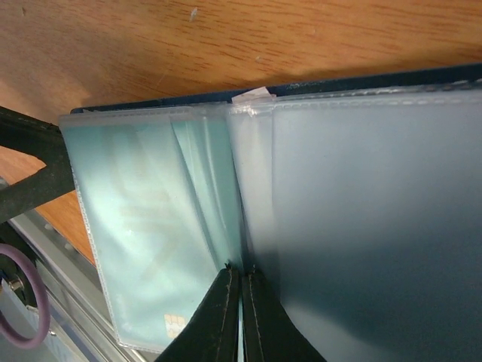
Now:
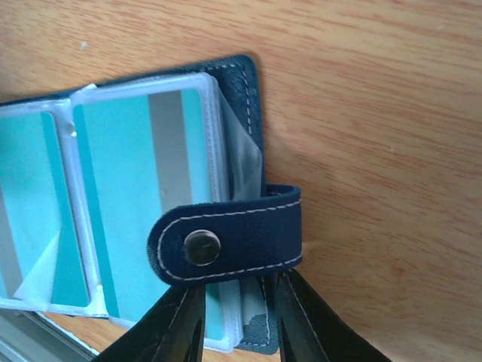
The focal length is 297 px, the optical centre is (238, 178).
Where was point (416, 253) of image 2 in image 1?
out of view
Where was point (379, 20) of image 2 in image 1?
out of view
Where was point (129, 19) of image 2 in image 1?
out of view
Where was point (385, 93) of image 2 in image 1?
out of view
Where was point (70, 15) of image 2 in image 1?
out of view
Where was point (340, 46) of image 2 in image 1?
out of view
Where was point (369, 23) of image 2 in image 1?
out of view
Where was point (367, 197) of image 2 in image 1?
out of view
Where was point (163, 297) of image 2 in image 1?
on the gripper
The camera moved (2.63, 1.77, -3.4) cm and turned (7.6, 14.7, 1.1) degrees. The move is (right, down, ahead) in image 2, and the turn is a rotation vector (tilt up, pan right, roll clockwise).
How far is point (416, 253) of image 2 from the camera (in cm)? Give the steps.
In image 1: out of view, so can't triangulate
Depth ≈ 8.6 cm
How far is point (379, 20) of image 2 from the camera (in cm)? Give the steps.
In image 1: out of view, so can't triangulate
Depth ≈ 7.7 cm
